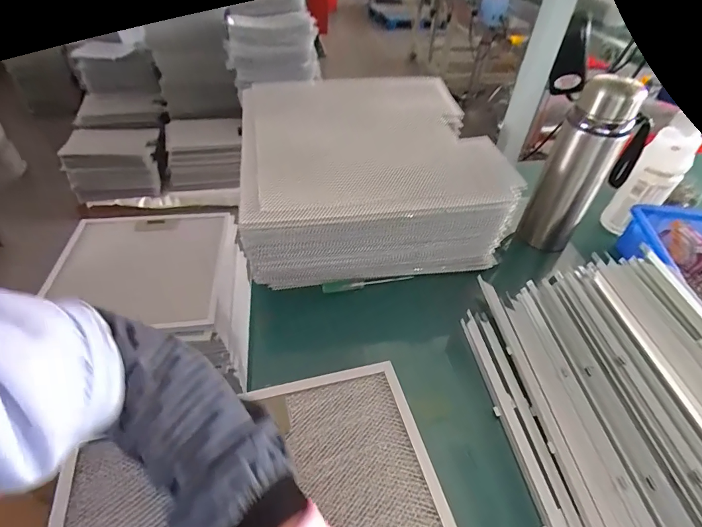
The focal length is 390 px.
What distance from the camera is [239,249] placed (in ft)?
3.279

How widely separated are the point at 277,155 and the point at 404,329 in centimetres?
35.4

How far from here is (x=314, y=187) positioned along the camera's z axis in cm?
80.2

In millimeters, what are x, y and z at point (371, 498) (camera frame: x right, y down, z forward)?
(19, 218, 357)

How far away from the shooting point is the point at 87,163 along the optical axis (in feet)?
4.709

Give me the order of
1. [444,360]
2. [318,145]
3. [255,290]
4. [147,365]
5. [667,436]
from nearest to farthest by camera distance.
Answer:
[147,365]
[667,436]
[255,290]
[444,360]
[318,145]

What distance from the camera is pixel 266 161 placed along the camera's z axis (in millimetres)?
638

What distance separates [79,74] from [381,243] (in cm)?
164.1

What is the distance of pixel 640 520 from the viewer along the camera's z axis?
1.067 feet

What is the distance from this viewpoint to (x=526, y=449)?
1.268ft

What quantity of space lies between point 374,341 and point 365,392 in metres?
0.212

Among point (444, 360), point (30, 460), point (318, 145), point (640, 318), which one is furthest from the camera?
point (318, 145)

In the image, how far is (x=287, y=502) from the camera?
0.292 meters

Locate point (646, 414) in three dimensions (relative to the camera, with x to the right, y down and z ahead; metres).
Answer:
(0.280, 0.143, 0.366)

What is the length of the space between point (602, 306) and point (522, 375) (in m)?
0.122

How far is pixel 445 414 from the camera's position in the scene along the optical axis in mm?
647

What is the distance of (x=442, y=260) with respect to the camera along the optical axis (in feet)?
1.800

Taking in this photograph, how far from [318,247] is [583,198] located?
0.390 metres

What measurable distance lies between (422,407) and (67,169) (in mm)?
1460

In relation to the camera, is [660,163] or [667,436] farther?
[660,163]

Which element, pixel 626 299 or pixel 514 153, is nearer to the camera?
pixel 626 299

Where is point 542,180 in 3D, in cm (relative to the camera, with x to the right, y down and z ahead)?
(28.7, -12.5, 57.9)

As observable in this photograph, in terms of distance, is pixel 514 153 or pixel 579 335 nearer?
pixel 579 335
